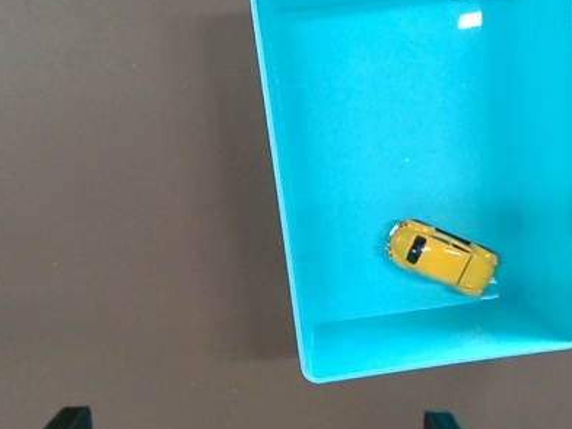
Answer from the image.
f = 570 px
Question: Is the car at column 441, row 257 more than 0.7 in in width? (yes/no)
Answer: Yes.

Question: How long is the car at column 441, row 257, as best you can tell?
Answer: About 4.2 in.

Question: How far does the camera sit from the bin at column 369, row 158?
Answer: I'd estimate 21.0 in.

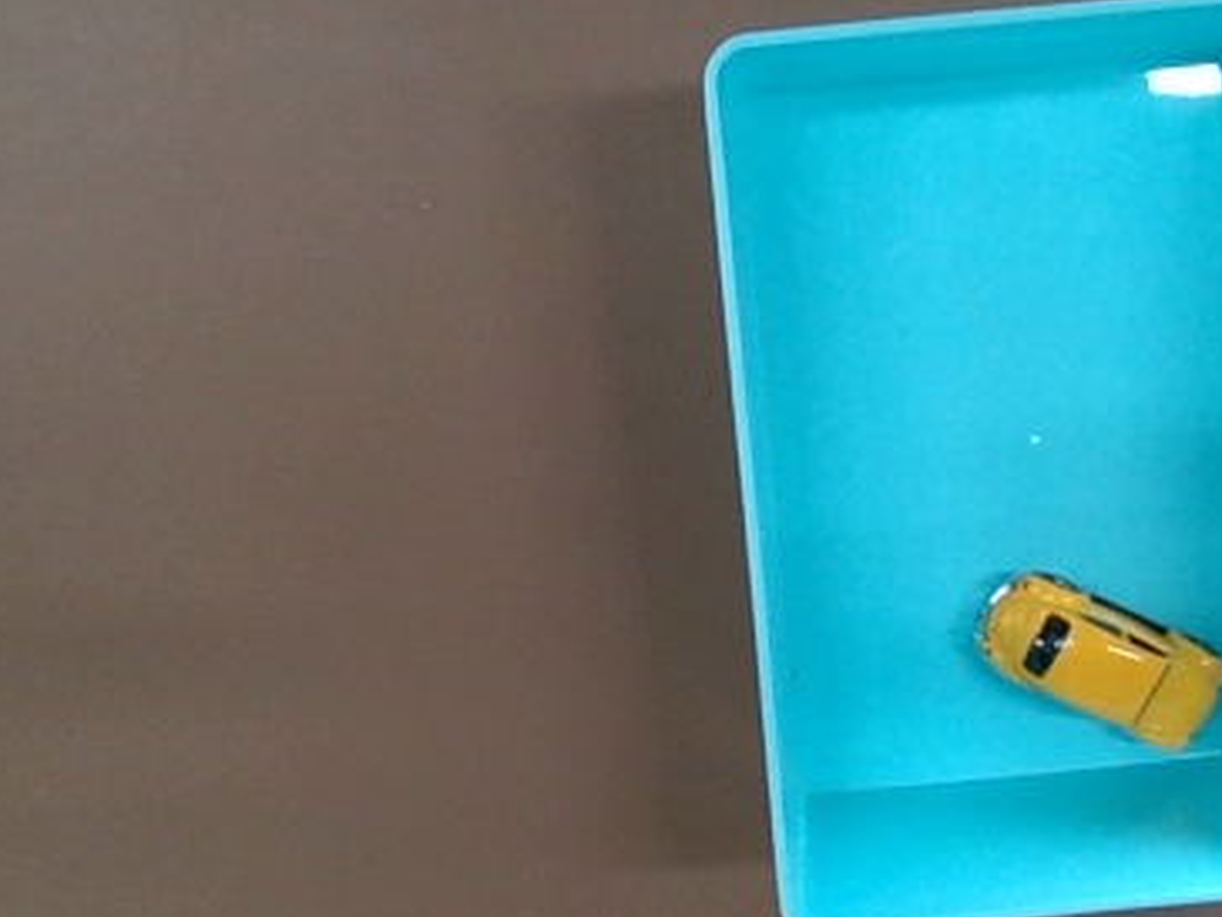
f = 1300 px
Question: Is the yellow beetle car at column 1102, row 663 more than 0.8 in in width? (yes/no)
Answer: Yes.

Question: How long is the yellow beetle car at column 1102, row 663, as best you can tell?
Answer: About 4.1 in.

Question: How far does the camera sit from the yellow beetle car at column 1102, row 663?
Answer: I'd estimate 20.9 in.

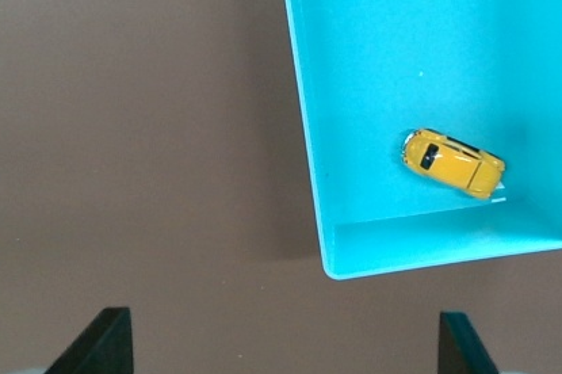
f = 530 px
Question: How far does the camera sit from the car at column 452, row 163?
Answer: I'd estimate 20.5 in.

